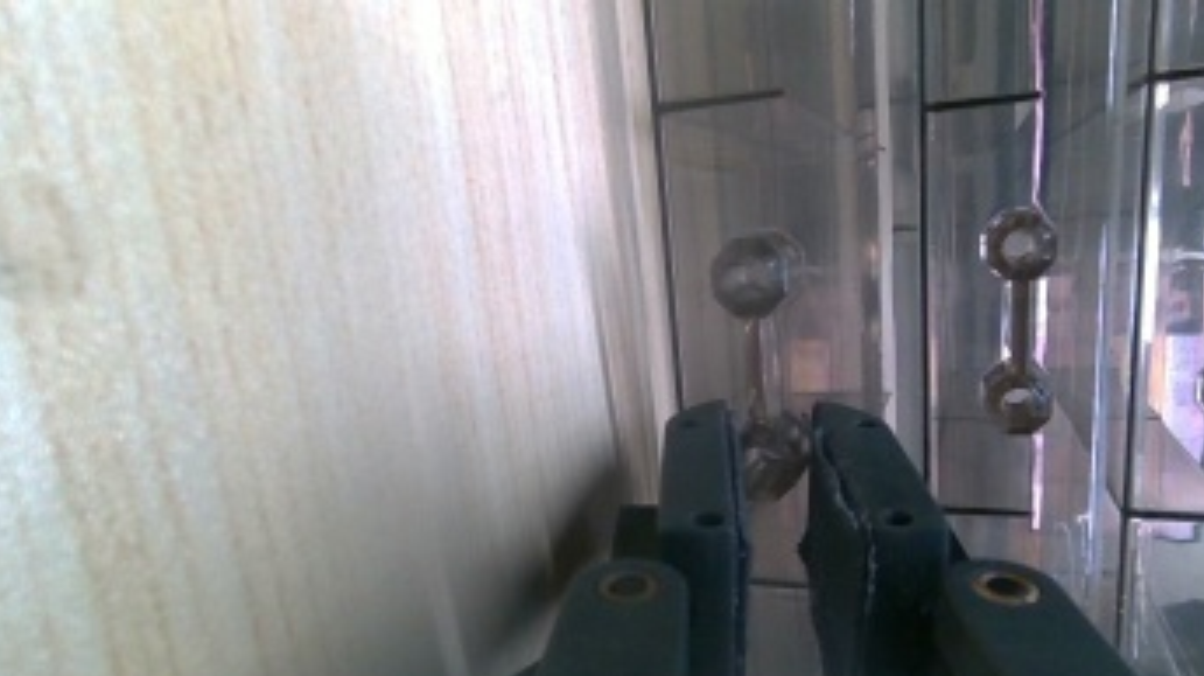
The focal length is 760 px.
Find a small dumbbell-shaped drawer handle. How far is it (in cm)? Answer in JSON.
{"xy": [757, 278], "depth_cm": 9.3}
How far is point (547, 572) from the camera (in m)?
0.080
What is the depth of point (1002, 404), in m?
0.124
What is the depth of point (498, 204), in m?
0.079
